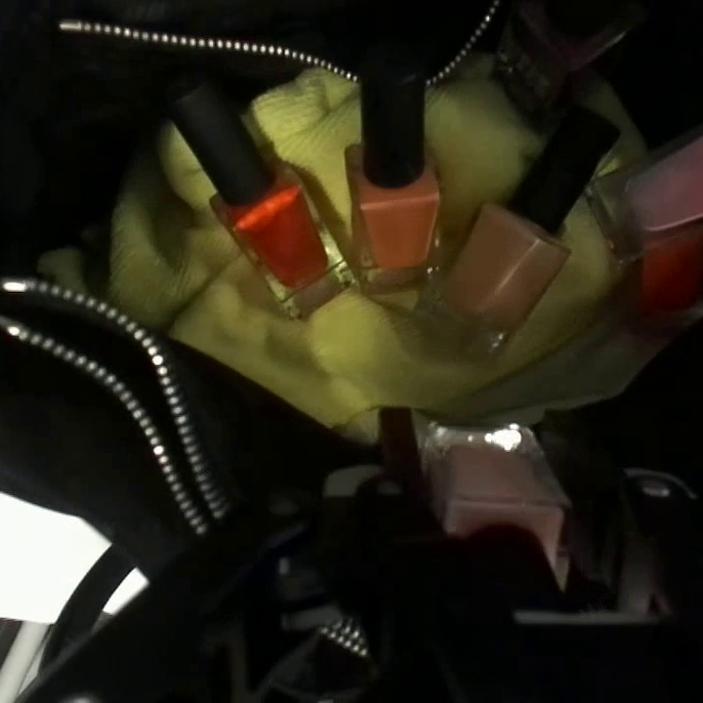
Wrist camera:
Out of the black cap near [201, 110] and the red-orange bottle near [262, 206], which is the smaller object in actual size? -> black cap
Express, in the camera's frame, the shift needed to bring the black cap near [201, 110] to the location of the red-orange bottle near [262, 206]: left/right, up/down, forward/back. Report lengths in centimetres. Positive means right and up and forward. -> [1.4, -2.2, 1.7]
